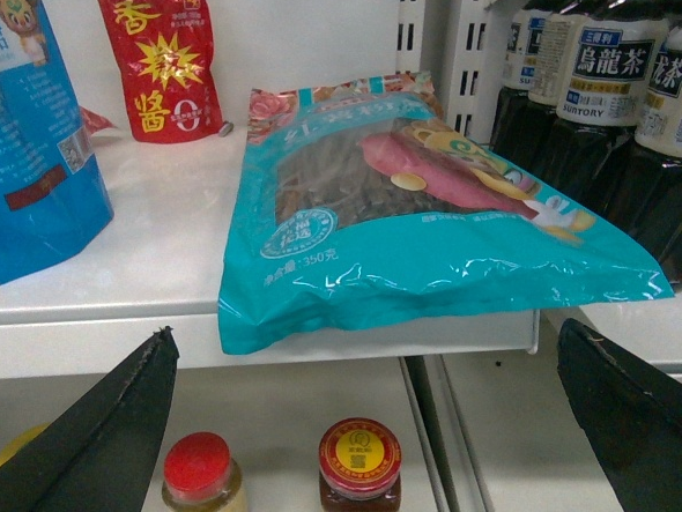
[request] Should the end effector go left or right so it's aligned with the teal snack bag at 429,247?
[reply] Right!
[request] How far ahead of the fingertips is the red spouted pouch at 161,62, measured along the gripper's pointing direction in inches?
[reply] About 15.9 inches along the axis.
[request] Which way is the blue pouch at 12,131 from the gripper, left or right?
[reply] I'm going with left.
